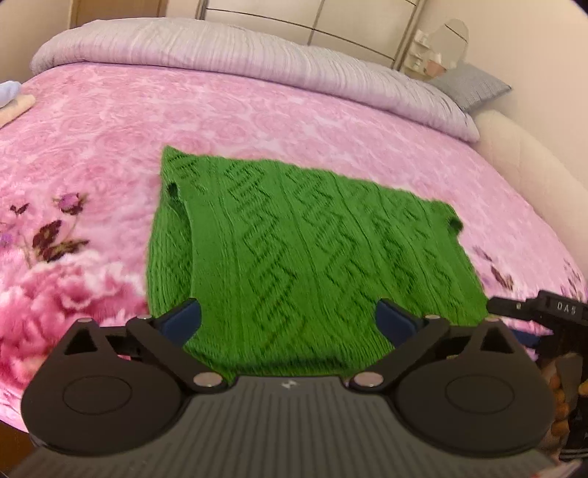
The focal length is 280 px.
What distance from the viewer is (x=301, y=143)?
0.504 metres

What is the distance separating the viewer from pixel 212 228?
0.231m

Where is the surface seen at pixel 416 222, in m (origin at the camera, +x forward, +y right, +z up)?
(0.336, 0.166, 0.019)

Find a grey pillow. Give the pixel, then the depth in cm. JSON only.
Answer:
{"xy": [470, 86], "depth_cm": 101.4}

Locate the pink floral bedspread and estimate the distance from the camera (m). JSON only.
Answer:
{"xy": [110, 128], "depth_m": 0.369}

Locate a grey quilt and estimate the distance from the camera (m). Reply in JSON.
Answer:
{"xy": [239, 47], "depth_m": 0.733}

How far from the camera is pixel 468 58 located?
119.5 cm

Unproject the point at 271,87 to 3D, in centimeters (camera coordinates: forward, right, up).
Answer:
(74.4, -5.9, 45.2)

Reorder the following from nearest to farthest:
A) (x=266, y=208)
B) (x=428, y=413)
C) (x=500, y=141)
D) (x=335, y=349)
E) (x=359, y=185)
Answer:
(x=428, y=413)
(x=335, y=349)
(x=266, y=208)
(x=359, y=185)
(x=500, y=141)

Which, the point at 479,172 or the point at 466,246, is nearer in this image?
the point at 466,246

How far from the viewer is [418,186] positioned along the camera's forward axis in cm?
52.8

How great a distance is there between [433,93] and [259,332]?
130.7cm

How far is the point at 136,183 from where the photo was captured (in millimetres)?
284

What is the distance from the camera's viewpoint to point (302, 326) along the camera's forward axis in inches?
7.46

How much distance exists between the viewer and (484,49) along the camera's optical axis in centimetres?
106.8

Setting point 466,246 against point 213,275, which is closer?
point 213,275

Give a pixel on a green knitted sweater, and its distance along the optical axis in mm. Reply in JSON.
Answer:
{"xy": [294, 250], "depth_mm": 241}

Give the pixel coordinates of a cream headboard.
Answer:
(533, 165)

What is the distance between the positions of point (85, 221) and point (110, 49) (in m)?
0.799

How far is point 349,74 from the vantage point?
85.1cm

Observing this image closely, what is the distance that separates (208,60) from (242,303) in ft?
2.697

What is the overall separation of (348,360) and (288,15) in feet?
7.120
